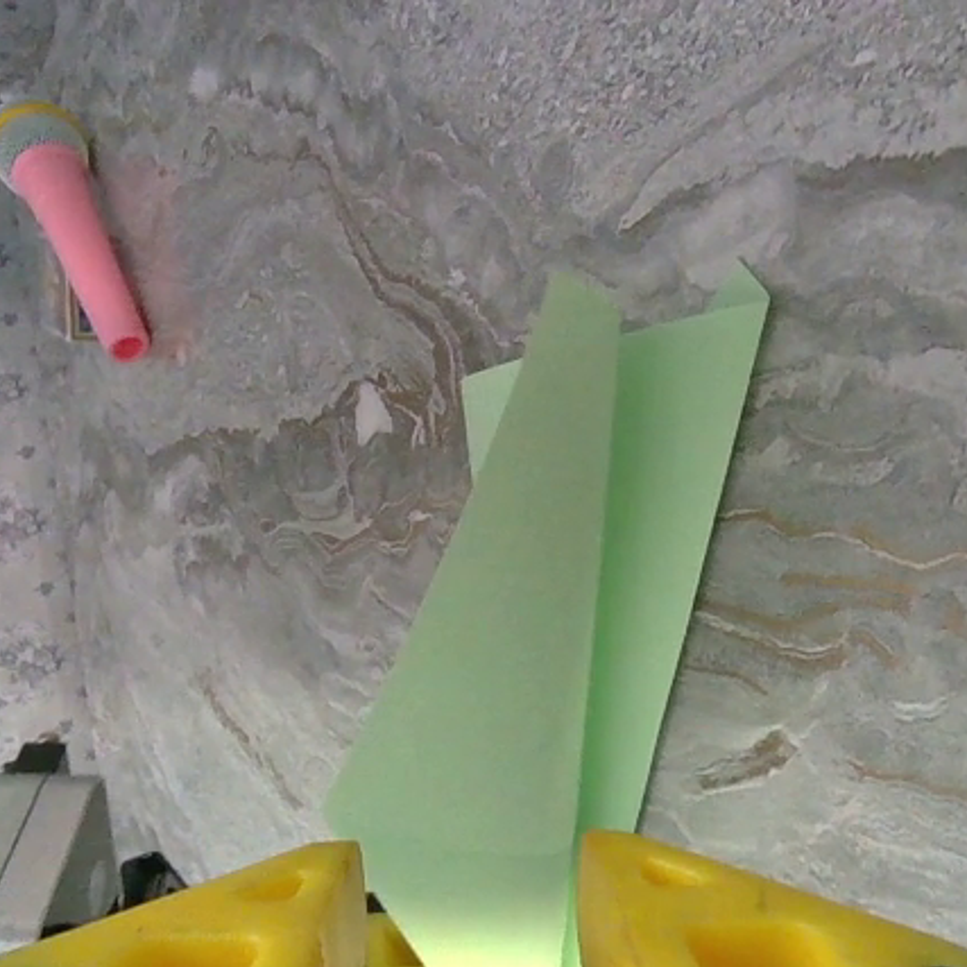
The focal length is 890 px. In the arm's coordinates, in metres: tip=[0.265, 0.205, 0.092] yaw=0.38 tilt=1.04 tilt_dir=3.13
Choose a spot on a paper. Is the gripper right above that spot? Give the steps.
Paper: pixel (571, 567)
Going straight down, the gripper lands at: (897, 739)
Offset right in the picture: about -0.060 m
Offset up in the picture: about 0.022 m
Picture right, in the arm's axes = (cos(yaw), sin(yaw)) = (cos(0.38), sin(0.38)) = (0.929, 0.371)
Picture up, in the arm's axes = (-sin(yaw), cos(yaw)) = (-0.371, 0.929)
Move = offset right * picture right + offset up * picture up = -0.060 * (0.929, 0.371) + 0.022 * (-0.371, 0.929) = (-0.064, -0.002) m
New position = tip + move = (0.265, 0.205) + (-0.064, -0.002) = (0.201, 0.203) m
Length of the move = sqrt((-0.064)^2 + (-0.002)^2) = 0.064 m
Lined up (within 0.02 m)? 0.064 >= 0.02, so no
